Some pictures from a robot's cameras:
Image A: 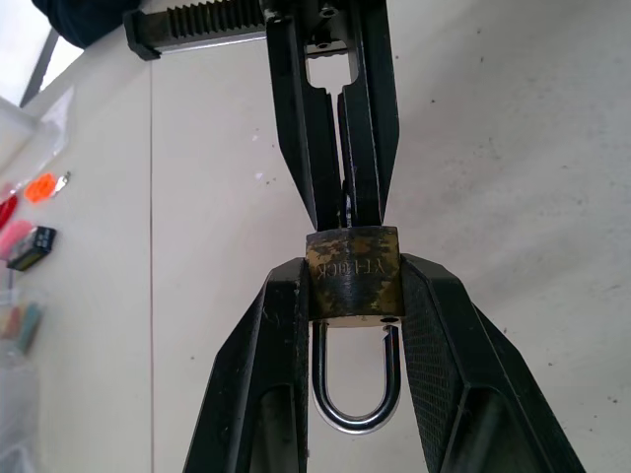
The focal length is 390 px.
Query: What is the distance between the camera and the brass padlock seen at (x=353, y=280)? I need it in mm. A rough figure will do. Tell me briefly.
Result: It's about 87 millimetres away.
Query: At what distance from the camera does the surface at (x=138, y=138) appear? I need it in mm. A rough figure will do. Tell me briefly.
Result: Roughly 365 millimetres.
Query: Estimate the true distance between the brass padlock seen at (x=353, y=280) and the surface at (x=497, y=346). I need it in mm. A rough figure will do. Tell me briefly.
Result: My estimate is 32 millimetres.
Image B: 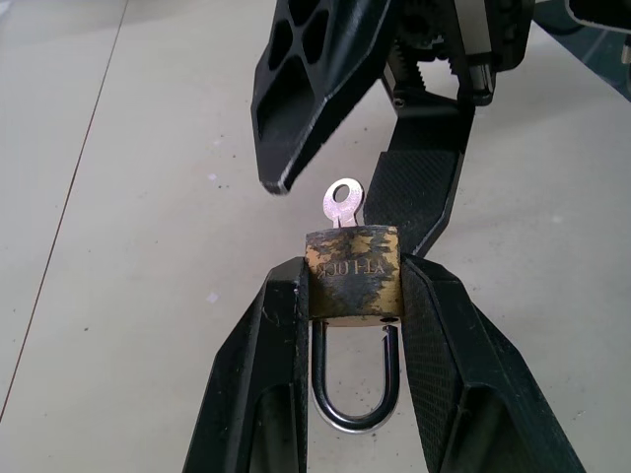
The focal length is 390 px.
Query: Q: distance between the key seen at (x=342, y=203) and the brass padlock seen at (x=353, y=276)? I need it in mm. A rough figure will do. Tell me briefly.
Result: My estimate is 23 millimetres.
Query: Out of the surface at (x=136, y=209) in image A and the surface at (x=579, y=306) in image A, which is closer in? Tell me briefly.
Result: It's the surface at (x=579, y=306) in image A.
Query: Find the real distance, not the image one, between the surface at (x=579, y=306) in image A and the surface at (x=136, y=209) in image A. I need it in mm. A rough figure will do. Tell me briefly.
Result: Just about 297 millimetres.
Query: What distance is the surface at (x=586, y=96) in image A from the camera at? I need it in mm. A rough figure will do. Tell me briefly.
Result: Roughly 156 millimetres from the viewpoint.
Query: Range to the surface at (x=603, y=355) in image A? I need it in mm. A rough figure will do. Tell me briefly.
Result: Around 121 millimetres.
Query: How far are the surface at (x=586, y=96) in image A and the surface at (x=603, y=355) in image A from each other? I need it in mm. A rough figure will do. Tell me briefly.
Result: It comes to 103 millimetres.
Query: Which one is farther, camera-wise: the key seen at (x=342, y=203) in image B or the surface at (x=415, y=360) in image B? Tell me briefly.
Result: Farther: the key seen at (x=342, y=203) in image B
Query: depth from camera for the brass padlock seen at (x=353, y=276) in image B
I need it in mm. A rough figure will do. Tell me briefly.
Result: I'd say 91 millimetres.
